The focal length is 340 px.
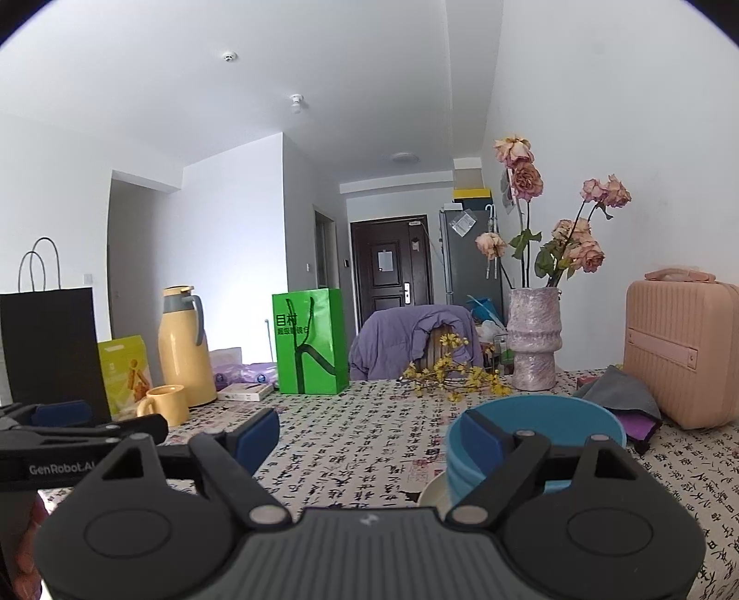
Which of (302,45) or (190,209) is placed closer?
(302,45)

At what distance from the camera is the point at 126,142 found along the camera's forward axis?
2.331 metres

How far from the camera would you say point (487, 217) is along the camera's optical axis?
3056 millimetres

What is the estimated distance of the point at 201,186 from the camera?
3.180 m

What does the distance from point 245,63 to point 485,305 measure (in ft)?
8.865

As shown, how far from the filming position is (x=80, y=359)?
52.7 cm

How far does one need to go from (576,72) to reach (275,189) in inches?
111.04

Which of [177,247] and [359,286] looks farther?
[359,286]

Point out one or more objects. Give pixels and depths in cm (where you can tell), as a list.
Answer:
- blue bowls (545, 429)
- grey cloth (619, 393): 46.2 cm
- pink case (684, 346)
- pale plate (434, 492): 32.8 cm
- mug (164, 404): 63.3 cm

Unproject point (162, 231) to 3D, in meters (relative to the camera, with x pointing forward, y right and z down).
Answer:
(3.349, -2.428, -1.183)

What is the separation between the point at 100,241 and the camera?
226.2cm

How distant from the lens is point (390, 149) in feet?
11.680

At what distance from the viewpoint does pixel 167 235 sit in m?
3.332

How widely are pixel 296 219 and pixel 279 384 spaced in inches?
110.15

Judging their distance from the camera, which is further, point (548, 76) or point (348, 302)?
point (348, 302)

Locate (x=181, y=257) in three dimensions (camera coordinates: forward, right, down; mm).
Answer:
(3314, -2081, -839)

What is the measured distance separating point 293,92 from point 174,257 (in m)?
2.206

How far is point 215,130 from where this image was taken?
261.5cm
